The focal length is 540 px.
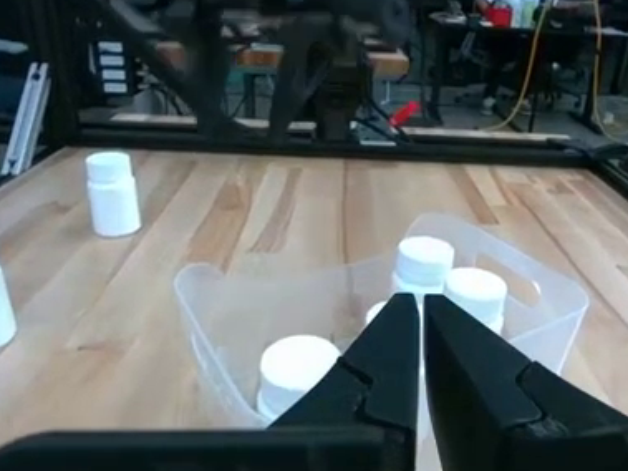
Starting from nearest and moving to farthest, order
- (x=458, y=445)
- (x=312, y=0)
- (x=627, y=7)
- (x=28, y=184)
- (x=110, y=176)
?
(x=458, y=445), (x=312, y=0), (x=110, y=176), (x=28, y=184), (x=627, y=7)

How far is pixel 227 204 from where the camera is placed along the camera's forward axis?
1.964ft

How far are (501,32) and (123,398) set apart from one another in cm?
388.3

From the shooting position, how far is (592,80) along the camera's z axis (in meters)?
3.823

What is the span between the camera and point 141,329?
0.394 metres

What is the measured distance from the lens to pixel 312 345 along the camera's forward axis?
251 mm

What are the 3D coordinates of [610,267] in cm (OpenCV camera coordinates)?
(27.7, 3.0, 47.6)

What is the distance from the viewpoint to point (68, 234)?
0.528 meters

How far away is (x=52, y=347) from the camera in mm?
376

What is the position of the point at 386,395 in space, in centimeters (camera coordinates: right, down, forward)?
(0.9, 1.9, 6.5)

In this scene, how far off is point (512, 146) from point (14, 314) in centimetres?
64.9

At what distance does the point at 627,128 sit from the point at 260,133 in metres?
4.250

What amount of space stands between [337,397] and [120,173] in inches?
18.97

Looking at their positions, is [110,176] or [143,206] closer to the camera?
[110,176]

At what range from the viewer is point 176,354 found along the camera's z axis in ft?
1.209

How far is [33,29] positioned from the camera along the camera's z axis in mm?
706

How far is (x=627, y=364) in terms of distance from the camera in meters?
0.351

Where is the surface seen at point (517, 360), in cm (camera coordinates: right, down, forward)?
(2.8, 1.7, 7.3)

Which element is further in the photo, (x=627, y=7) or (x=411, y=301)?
(x=627, y=7)

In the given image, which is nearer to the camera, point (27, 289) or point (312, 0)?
point (312, 0)

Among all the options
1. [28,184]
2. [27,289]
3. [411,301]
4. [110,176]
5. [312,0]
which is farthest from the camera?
[28,184]

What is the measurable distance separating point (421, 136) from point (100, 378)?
576 mm

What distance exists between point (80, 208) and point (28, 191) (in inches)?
3.30
